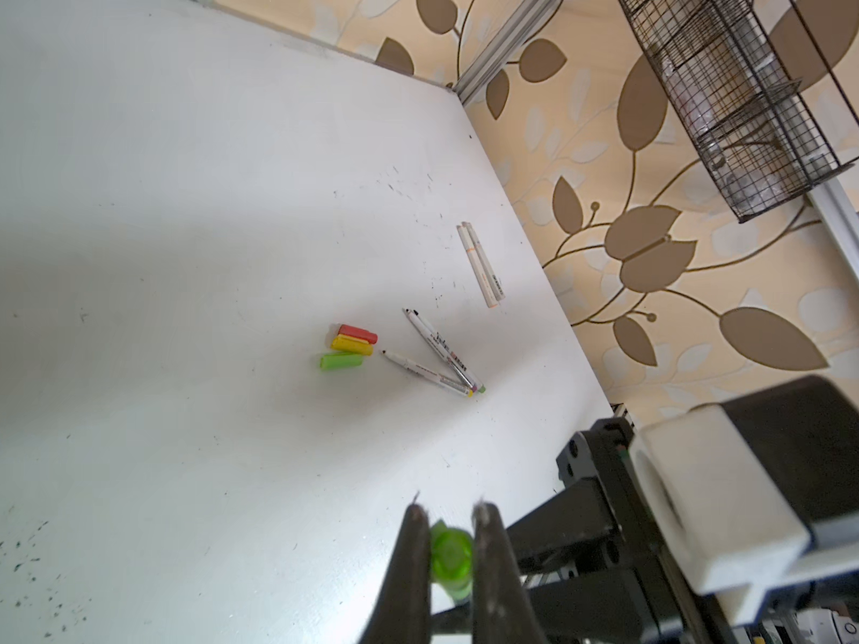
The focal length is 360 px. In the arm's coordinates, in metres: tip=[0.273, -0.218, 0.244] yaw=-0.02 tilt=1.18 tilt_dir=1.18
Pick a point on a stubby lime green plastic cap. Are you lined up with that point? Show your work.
Stubby lime green plastic cap: at (451, 557)
Spot straight below the gripper: (446, 529)
Error right in the image ≈ 0.001 m
Error up in the image ≈ -0.006 m
Image right, in the arm's axes = (cos(yaw), sin(yaw)) = (cos(-0.02), sin(-0.02)) = (1.000, -0.020)
Image up, in the arm's axes = (-sin(yaw), cos(yaw)) = (0.020, 1.000)
Move = error right × image right + error up × image up = 0.001 × (1.000, -0.020) + (-0.006) × (0.020, 1.000) = (0.001, -0.006) m
Goal = tip + move = (0.273, -0.218) + (0.001, -0.006) = (0.274, -0.224) m
Distance to move = √(0.001² + (-0.006)²) = 0.006 m
Lined up (within 0.02 m)? 0.006 < 0.02, so yes
